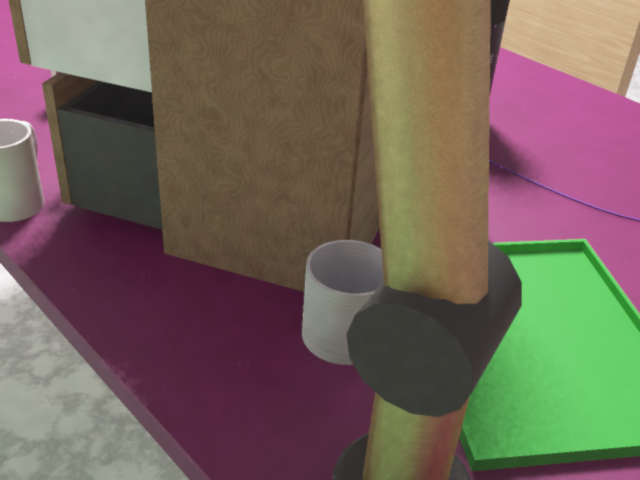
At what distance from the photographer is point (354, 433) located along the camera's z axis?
0.62 m

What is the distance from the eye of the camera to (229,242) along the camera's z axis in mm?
760

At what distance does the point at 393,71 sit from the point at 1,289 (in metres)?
1.99

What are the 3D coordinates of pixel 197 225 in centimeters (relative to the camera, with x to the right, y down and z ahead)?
(-12.4, -1.5, 76.2)

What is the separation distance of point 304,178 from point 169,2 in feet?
0.62

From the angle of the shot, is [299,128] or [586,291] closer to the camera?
[299,128]

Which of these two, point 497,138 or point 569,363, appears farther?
point 497,138

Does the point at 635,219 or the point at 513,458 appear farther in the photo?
the point at 635,219

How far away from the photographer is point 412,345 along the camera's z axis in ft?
1.36

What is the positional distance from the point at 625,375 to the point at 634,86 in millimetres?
3172

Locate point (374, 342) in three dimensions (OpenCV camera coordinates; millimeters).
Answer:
(31, 58, 428)

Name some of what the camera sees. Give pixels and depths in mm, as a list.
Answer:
- mug (333, 306): 646 mm

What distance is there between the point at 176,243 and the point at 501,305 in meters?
0.43

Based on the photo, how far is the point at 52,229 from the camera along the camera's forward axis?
822 mm

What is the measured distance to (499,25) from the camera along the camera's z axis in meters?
0.98

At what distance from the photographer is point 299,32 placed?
0.61m

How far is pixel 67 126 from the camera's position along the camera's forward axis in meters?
0.78

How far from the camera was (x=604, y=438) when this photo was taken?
62.9 centimetres
